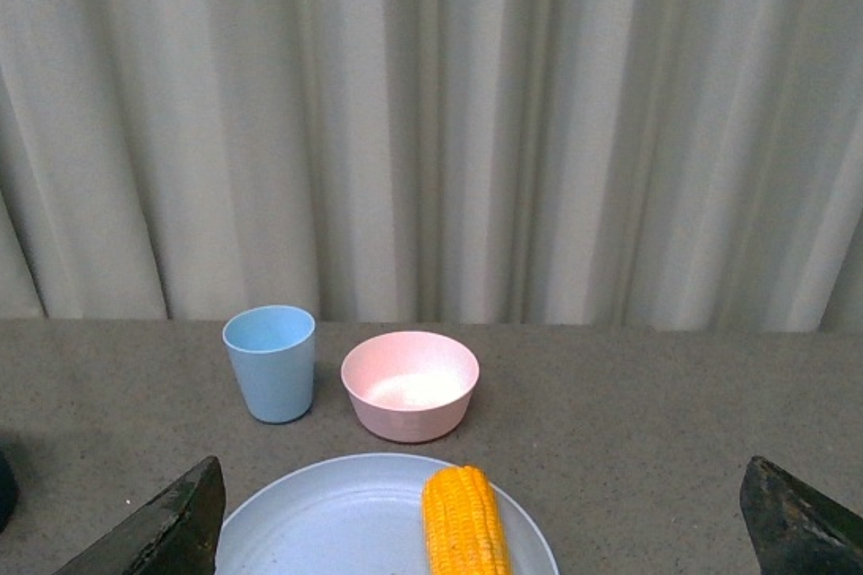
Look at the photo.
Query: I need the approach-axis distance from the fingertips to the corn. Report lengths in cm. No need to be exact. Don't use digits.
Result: Eighteen centimetres
